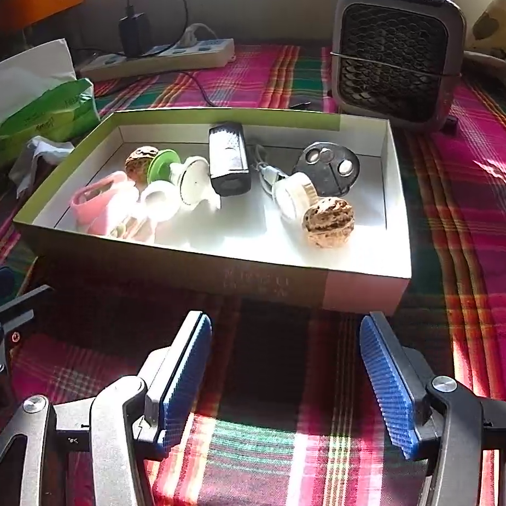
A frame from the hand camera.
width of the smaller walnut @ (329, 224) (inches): 1.1
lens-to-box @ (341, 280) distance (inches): 5.8
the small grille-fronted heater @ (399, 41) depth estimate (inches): 9.2
